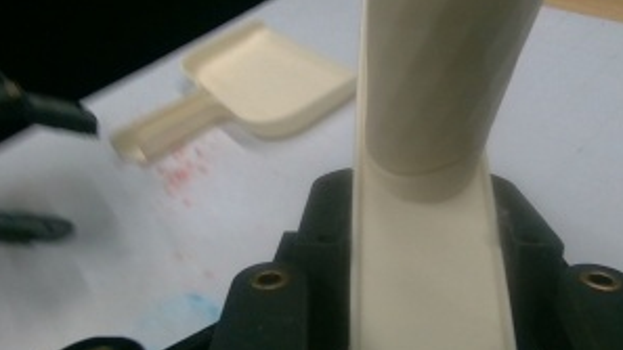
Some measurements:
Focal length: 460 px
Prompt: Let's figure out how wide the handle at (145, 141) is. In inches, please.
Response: approximately 1 in

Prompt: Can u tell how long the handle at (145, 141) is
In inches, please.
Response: approximately 3 in

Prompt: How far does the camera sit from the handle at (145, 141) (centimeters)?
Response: approximately 34 cm

